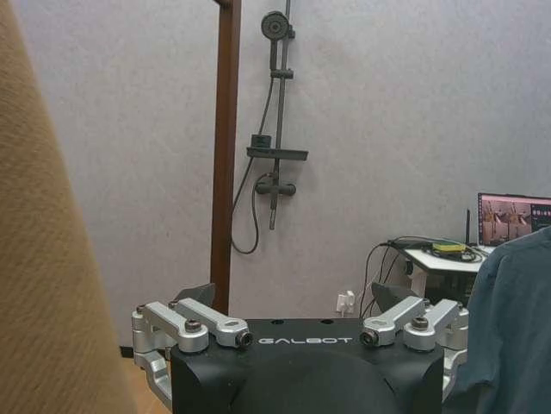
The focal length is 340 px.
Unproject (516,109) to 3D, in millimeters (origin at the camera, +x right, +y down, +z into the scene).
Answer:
(1127, -486, 1588)

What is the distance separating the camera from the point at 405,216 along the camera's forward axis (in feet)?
5.469

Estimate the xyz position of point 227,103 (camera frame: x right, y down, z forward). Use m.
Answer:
(-0.117, -0.254, 0.795)

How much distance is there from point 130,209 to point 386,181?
1.278 metres

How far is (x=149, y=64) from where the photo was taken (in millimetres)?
1616

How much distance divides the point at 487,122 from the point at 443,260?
788 millimetres

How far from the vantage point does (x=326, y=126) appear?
64.06 inches

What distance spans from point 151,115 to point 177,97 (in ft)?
0.519

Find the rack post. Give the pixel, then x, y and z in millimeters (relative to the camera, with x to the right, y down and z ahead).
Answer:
(225, 155), at (-123, -135, 812)

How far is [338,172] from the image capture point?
1.652 meters

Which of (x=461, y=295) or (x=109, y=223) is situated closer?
(x=461, y=295)

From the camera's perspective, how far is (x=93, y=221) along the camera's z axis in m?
1.713

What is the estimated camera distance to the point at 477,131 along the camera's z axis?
1607mm

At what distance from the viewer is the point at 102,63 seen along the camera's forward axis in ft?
5.322

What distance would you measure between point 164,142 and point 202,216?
40.2cm

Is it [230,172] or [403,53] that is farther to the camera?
[403,53]

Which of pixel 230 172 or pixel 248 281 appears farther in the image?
pixel 248 281

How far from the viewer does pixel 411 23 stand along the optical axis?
1557 millimetres
